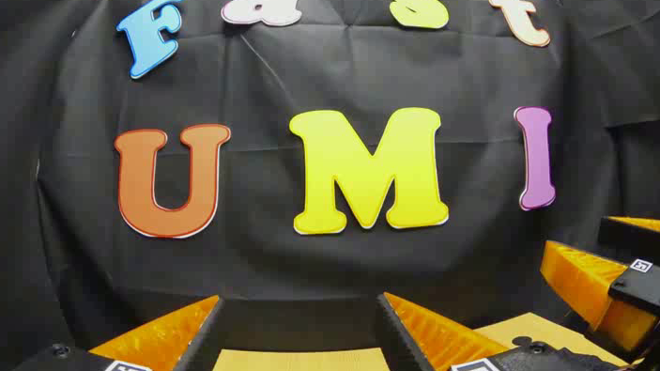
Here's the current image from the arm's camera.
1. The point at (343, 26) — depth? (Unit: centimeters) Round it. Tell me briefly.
Depth: 61cm.
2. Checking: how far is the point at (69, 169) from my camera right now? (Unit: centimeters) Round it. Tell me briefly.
Roughly 56cm from the viewpoint.
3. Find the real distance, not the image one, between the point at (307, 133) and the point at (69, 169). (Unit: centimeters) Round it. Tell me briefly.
Close to 63cm.
